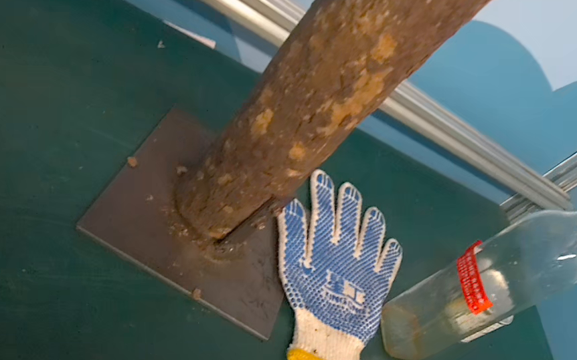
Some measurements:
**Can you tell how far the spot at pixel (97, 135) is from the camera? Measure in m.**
0.370 m.

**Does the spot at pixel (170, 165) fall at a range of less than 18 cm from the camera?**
Nope.

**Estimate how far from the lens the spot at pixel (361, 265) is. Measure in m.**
0.438 m.

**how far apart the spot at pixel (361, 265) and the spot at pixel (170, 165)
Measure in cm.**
18.5 cm.

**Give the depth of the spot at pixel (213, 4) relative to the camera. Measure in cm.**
43.0 cm.

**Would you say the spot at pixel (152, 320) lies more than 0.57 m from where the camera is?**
Nope.

